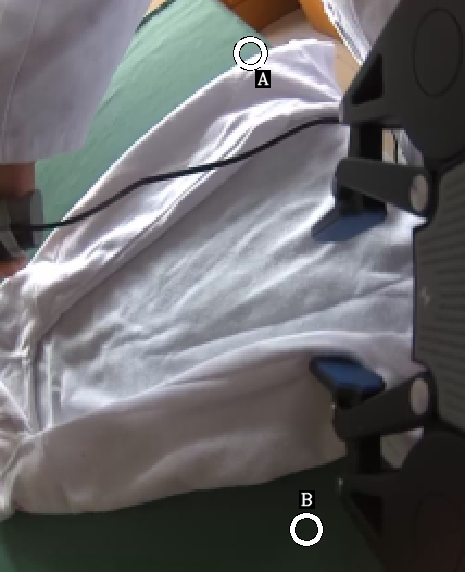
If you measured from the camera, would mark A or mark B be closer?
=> Mark B
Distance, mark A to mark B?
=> 36.8 cm
